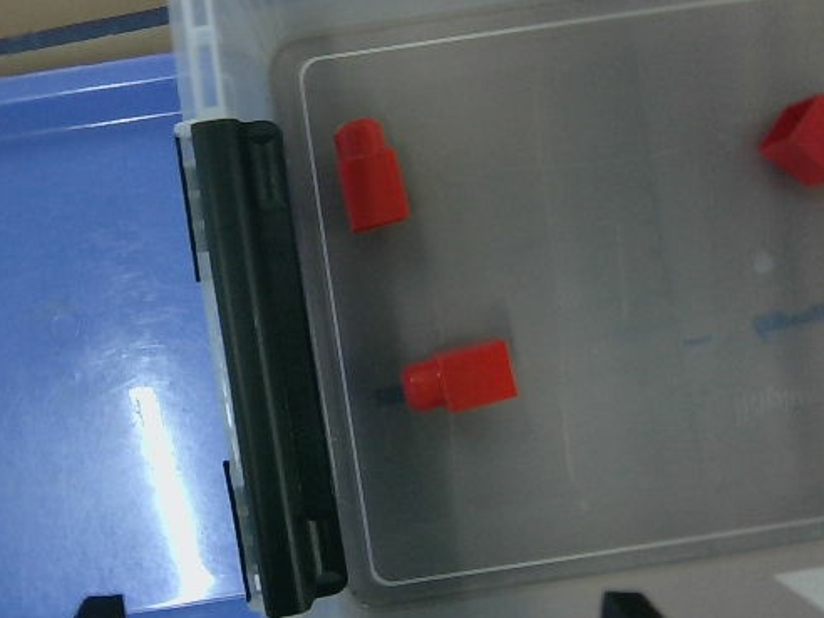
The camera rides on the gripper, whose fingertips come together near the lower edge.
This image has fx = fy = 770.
Q1. Relative to the hand, does the red block at (x=799, y=143) fall on the left or right?
A1. Right

Q2. if the hand moves 200 mm straight ahead, does it still fall short of the red block at (x=799, y=143)
Answer yes or no.
A2. Yes

